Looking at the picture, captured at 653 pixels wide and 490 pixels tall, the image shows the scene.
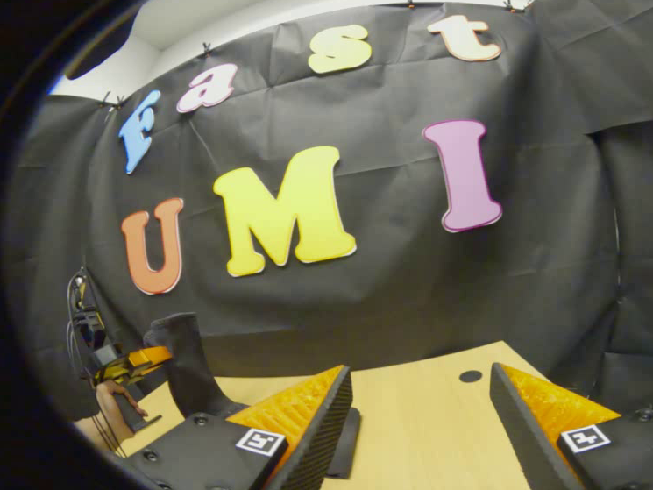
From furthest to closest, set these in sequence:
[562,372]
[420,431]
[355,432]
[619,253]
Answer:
[562,372]
[619,253]
[355,432]
[420,431]

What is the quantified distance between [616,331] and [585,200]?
49.0 cm

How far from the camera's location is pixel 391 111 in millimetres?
660

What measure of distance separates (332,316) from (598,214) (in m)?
0.794

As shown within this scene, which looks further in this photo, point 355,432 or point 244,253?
point 244,253

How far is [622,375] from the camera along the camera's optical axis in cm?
39.6

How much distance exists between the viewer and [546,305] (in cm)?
56.2

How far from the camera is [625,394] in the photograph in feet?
1.178

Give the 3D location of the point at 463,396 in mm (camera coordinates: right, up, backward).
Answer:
(248, -350, -436)

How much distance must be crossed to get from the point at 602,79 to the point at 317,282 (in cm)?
103.8

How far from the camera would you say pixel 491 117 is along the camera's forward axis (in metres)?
0.578

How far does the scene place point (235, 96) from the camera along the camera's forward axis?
759 millimetres

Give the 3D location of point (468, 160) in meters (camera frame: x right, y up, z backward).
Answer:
(0.327, 0.238, -0.584)

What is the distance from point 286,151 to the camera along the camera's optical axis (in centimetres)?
70.3

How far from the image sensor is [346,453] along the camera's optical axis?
35.7cm

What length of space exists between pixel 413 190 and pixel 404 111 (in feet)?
0.863

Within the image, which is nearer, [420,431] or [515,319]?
[420,431]
